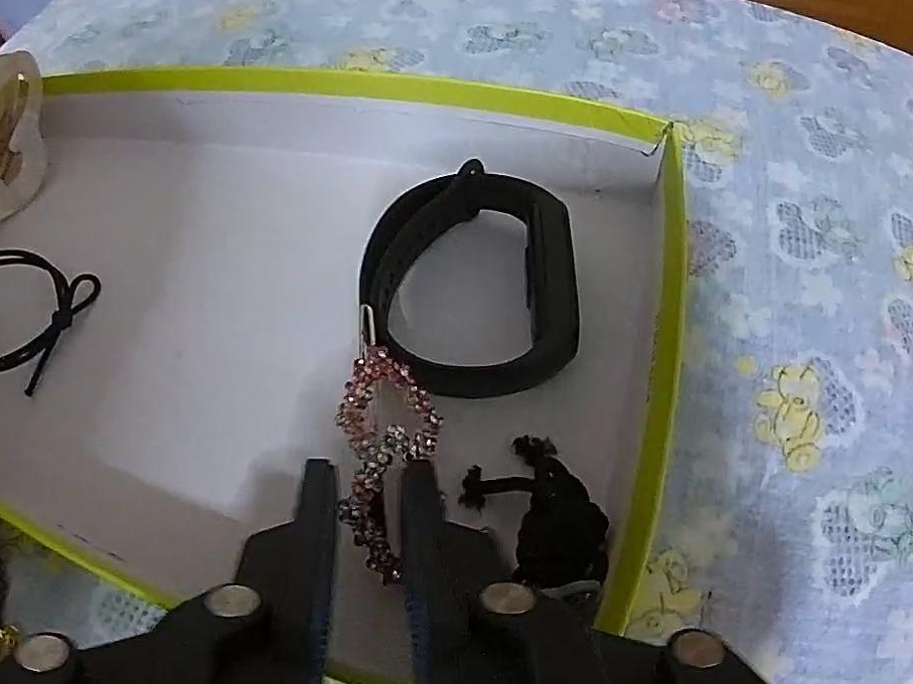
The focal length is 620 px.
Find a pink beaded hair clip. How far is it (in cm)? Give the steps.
Position in the image: (375, 369)
Edge pixels: (347, 438), (430, 458)
Apparent size = √((430 − 347)² + (458 − 438)²) = 85 px
Physical size ≈ 1.8 cm
Distance from the camera = focal length × physical size / apparent size = 620 × 1.8 / 85 = 13.1 cm
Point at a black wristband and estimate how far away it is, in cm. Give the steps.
Position in the image: (448, 201)
Edge pixels: (359, 292), (574, 267)
Apparent size = √((574 − 359)² + (292 − 267)²) = 216 px
Physical size ≈ 5.3 cm
Distance from the camera = focal length × physical size / apparent size = 620 × 5.3 / 216 = 15.2 cm
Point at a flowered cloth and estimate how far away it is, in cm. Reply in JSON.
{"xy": [879, 519], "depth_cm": 10.9}
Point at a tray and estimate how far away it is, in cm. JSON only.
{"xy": [224, 201], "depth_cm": 20.1}
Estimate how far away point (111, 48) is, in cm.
29.6
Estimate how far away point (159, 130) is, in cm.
22.3
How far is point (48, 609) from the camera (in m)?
0.13
